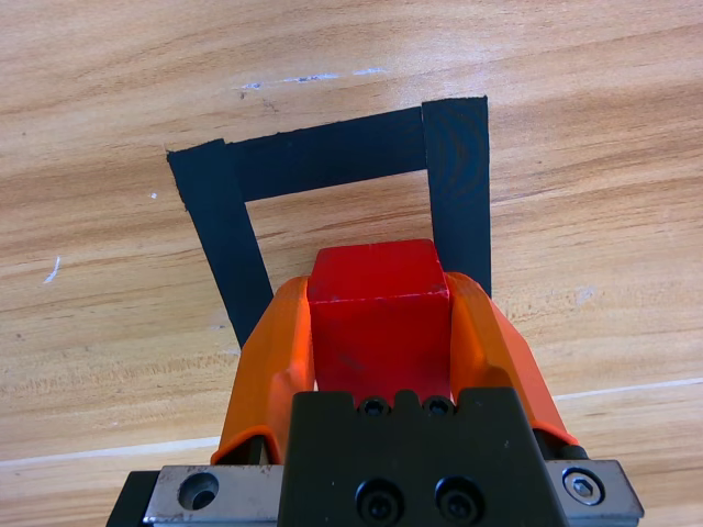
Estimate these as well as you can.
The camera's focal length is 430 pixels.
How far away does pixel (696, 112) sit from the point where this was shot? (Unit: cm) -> 13.2
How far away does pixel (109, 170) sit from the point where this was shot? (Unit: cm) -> 14.2
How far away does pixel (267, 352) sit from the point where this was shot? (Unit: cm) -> 10.5
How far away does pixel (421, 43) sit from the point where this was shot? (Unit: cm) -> 12.4
